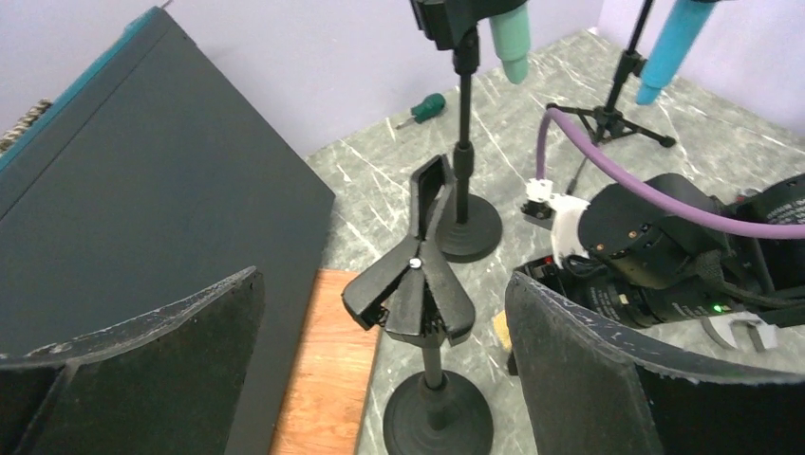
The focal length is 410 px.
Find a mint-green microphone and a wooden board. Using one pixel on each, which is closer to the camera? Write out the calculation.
Mint-green microphone: at (510, 24), depth: about 33.6 cm
Wooden board: at (326, 395), depth: about 42.7 cm
Compare the depths: 33.6 < 42.7
Closer to the camera: mint-green microphone
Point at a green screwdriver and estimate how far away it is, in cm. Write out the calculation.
Pixel: (428, 108)
Edge pixels: (401, 128), (443, 97)
Size in pixels = sqrt((443 - 401)^2 + (128 - 97)^2) = 52 px
Real size: about 8.8 cm
Depth = focal length * real size / size in pixels = 410 * 8.8 / 52 = 69.4 cm
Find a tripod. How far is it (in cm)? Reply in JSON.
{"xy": [605, 114], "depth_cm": 57.2}
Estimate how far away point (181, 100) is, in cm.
37.8
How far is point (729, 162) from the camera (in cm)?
59.0
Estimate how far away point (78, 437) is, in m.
0.061
